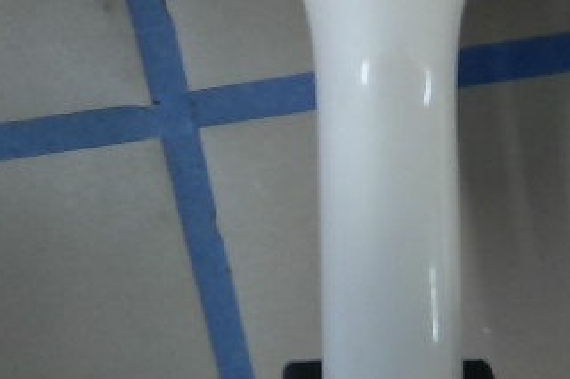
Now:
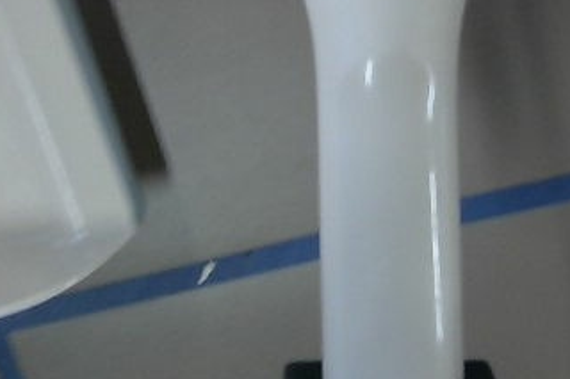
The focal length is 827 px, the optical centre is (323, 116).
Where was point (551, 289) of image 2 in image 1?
[51, 267]
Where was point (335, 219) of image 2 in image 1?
moved
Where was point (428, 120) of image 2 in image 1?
moved
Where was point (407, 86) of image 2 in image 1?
moved
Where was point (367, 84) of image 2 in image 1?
moved
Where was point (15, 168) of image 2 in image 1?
out of view
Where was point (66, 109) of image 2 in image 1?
out of view
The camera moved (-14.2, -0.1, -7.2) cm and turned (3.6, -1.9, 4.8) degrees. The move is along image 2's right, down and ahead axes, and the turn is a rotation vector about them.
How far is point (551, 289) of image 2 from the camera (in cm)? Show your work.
Same point in image 1: (51, 267)
Lens distortion: small
Without the rotation = (51, 267) rotated by (-3.6, 1.9, -4.8) degrees = (93, 341)
Shift in x = 93 - 551 = -458 px
Pixels from centre = 93 - 323 = -230 px
Depth = (focal length * move right - pixels from centre * move ahead) / shift = (827 * (-14.2) - (-230) * (-7.2)) / (-458) = (-11743.4 - 1656) / (-458) = -13399.4 / (-458) = 29.3 cm
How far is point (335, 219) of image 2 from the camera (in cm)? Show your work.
Same point in image 1: it moved, so can't triangulate
Depth by eye ~ 13.1 cm
